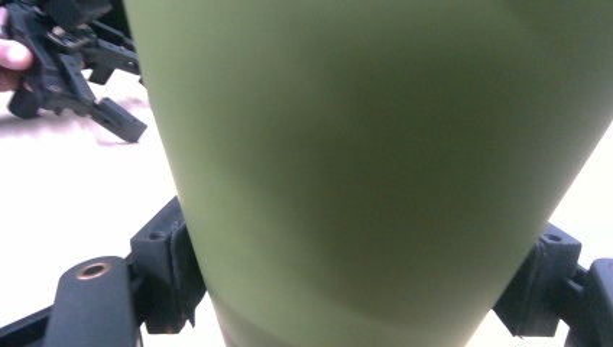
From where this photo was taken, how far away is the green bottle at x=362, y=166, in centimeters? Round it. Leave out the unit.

4

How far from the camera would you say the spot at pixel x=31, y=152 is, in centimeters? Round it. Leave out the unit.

26

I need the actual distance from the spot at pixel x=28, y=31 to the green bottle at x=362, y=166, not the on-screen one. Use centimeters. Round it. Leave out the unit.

31

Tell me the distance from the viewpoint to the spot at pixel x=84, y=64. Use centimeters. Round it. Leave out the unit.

30

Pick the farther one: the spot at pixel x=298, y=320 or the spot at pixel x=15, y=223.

spot at pixel x=15, y=223

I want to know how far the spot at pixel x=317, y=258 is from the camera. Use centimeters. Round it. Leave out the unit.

5

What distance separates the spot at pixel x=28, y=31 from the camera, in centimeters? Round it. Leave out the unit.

24

